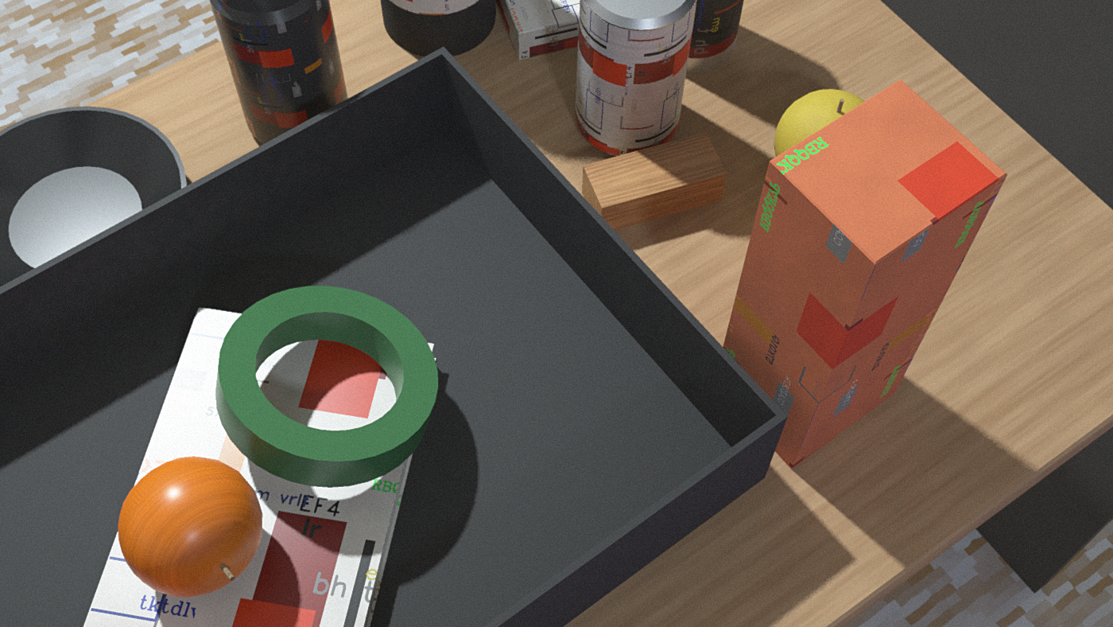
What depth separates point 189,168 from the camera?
0.809 metres

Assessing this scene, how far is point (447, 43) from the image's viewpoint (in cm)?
84.7

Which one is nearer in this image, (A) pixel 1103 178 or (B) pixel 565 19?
(B) pixel 565 19

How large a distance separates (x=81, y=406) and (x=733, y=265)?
0.381 meters

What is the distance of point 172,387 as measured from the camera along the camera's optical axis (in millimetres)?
708

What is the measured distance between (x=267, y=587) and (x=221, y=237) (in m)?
0.214

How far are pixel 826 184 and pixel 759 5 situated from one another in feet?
1.206

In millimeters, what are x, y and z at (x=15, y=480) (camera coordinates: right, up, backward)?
(-290, -90, -698)

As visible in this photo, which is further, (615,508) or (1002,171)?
(615,508)

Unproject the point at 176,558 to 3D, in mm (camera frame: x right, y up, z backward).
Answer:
(-175, -113, -600)

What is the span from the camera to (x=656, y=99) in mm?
769

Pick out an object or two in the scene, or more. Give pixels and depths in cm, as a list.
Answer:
- plate (76, 180): 79.8 cm
- block (655, 181): 77.4 cm

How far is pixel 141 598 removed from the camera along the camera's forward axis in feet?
2.125

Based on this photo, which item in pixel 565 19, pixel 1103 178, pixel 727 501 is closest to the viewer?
pixel 727 501

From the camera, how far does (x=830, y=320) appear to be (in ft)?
1.930

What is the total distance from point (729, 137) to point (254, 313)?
32.5 centimetres

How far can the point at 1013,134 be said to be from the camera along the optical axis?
0.831 metres

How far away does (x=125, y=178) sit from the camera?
799 mm
